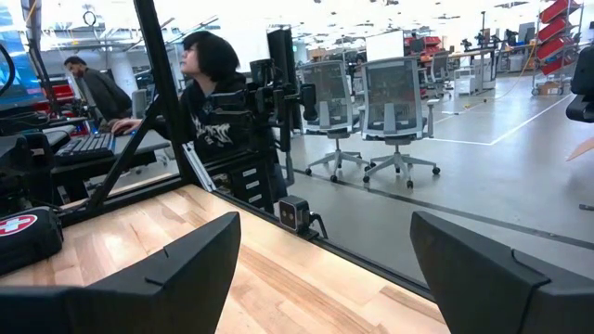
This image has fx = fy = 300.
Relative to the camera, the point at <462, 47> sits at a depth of 453 cm.
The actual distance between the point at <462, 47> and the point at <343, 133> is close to 311 cm.
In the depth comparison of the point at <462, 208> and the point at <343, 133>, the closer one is the point at <462, 208>.
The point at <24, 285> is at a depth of 44 cm.
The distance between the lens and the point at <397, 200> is 228 cm.
